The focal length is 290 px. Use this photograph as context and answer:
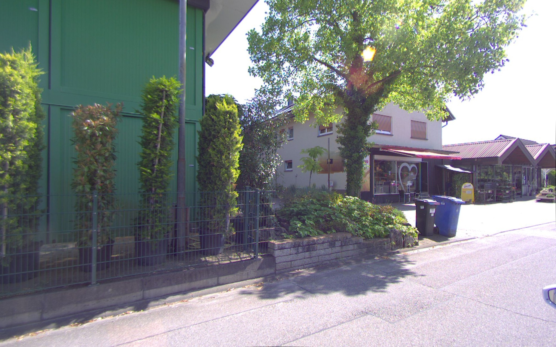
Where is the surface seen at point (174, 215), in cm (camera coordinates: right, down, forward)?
(-174, 63, 472)

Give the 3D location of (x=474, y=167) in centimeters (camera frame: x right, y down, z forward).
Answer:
(1508, -61, 2210)

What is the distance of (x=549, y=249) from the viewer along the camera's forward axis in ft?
20.6

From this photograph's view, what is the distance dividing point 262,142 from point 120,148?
10.3ft

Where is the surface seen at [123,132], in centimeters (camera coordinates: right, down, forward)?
(-342, -92, 622)

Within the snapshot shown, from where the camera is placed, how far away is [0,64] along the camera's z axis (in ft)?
9.74

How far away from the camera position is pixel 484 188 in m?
22.7

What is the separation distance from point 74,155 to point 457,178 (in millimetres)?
23207

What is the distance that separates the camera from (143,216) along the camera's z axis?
373cm

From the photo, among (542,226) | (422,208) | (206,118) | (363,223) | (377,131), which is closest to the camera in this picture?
(206,118)

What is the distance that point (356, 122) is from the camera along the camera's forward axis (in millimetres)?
10757

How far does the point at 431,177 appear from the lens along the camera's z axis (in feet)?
72.1

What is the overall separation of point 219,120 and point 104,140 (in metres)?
1.50

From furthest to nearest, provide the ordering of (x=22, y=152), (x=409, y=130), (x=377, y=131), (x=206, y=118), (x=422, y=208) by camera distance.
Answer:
(x=409, y=130) > (x=377, y=131) > (x=422, y=208) > (x=206, y=118) > (x=22, y=152)

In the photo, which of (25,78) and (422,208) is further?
(422,208)

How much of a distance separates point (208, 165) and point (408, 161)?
20.3 m

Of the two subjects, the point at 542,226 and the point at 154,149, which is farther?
the point at 542,226

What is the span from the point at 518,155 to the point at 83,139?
99.7 feet

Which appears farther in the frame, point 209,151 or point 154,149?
point 209,151

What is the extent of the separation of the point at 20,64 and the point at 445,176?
25.5 meters

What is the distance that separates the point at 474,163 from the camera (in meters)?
22.2

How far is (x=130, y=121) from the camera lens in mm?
6316

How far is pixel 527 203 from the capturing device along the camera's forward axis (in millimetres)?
17887
